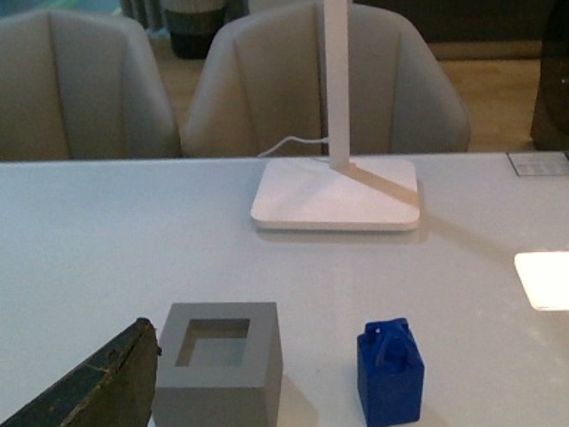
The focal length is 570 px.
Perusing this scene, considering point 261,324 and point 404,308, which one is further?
point 404,308

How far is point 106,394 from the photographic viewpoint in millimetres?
83

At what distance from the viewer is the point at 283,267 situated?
65.9 centimetres

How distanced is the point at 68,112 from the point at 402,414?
854 millimetres

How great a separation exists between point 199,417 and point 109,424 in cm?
36.9

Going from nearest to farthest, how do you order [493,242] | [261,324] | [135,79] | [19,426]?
1. [19,426]
2. [261,324]
3. [493,242]
4. [135,79]

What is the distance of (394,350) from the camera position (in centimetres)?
43.5

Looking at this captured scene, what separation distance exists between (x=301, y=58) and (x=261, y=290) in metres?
0.524

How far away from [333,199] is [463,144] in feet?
1.043

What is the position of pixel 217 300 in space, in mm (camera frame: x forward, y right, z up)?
(611, -70, -91)

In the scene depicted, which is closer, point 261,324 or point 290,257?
point 261,324

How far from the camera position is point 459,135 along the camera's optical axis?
3.030 ft

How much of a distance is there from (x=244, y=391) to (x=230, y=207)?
39.4 centimetres

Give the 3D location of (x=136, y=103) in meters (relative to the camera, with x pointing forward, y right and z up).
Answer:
(1.002, -0.249, 0.187)

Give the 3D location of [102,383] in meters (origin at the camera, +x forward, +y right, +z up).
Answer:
(0.083, -0.025, -0.024)

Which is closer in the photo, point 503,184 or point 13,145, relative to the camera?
point 503,184

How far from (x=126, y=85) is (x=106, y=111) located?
0.209ft

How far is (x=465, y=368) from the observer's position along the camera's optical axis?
0.506m

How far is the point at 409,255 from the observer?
0.663m

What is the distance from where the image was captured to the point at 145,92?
0.988 metres

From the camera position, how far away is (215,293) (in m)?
0.622

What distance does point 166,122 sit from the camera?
971mm

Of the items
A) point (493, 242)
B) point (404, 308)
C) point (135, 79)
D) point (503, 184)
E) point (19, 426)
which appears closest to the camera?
point (19, 426)
